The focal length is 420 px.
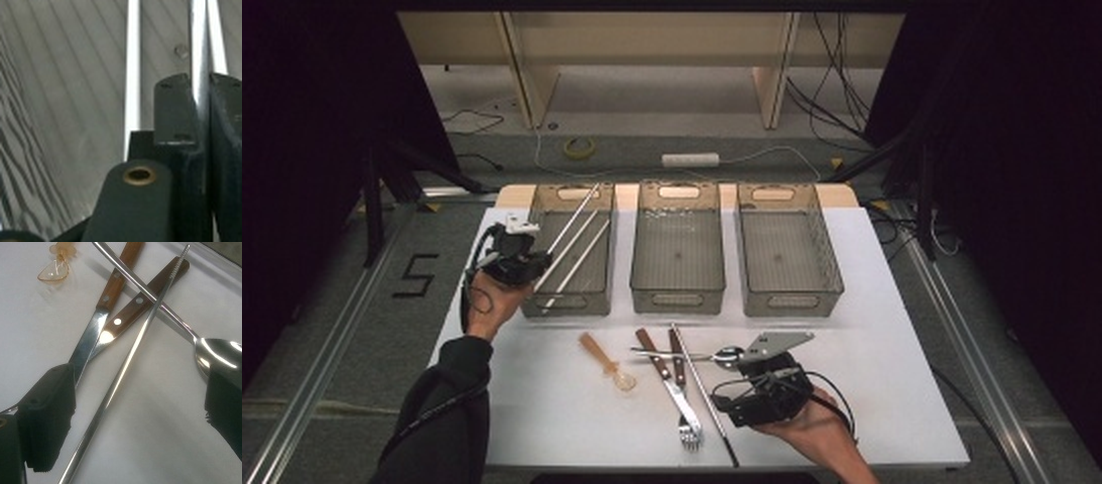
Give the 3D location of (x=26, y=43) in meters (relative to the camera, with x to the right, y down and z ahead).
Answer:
(-0.047, -0.040, 0.213)

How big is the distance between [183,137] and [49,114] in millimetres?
122

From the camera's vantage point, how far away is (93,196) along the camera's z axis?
17.6cm

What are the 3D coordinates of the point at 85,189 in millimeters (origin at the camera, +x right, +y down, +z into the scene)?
(-14, 28, 178)

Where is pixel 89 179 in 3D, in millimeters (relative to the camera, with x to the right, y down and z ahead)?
(-13, 24, 180)

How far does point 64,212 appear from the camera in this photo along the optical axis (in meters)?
0.168

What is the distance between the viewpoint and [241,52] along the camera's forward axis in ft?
0.626

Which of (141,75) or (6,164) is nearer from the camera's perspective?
(6,164)

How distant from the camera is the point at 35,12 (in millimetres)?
220

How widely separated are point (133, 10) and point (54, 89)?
0.055 m

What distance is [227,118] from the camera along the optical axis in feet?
0.278

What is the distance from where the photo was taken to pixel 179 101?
9.5 cm

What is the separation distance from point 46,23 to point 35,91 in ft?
0.127

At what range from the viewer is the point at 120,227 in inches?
2.40

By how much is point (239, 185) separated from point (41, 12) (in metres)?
0.170

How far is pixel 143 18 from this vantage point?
0.207 meters

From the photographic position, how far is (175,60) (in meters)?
0.195

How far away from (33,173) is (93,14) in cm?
9.8

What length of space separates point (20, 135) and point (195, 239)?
0.293 feet
